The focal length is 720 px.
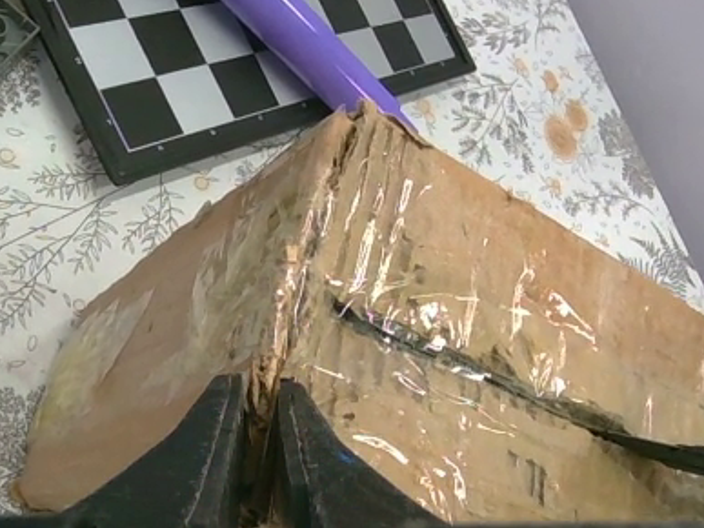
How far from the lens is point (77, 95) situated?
13.86 inches

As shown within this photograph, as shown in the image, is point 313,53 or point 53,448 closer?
point 53,448

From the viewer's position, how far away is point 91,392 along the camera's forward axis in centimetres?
22.8

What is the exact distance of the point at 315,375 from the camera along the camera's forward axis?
15.4 centimetres

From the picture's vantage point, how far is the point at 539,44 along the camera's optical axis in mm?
664

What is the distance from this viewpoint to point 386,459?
159mm

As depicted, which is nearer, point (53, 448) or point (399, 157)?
point (399, 157)

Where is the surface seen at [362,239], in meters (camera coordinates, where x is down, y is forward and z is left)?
(-0.006, 0.172, -0.002)

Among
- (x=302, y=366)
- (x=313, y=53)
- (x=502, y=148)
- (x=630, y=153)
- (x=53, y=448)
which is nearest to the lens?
(x=302, y=366)

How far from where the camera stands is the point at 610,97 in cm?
71.3

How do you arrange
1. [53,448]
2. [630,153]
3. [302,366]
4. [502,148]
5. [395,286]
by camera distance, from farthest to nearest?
[630,153] → [502,148] → [53,448] → [395,286] → [302,366]

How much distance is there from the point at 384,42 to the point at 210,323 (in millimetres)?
380

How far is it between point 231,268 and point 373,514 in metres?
0.103

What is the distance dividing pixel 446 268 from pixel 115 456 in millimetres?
100

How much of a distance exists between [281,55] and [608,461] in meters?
0.305

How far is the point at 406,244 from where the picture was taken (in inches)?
7.10

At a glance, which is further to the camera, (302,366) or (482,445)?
(482,445)

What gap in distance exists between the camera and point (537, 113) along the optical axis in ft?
2.065

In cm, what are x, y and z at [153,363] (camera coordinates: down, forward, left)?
(2.7, 18.8, 5.4)

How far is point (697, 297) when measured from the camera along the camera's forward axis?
2.305 ft

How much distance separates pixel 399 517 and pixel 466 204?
13.0 cm

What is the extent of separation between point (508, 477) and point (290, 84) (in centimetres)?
31.7

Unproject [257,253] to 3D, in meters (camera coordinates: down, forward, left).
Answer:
(-0.002, 0.165, 0.022)
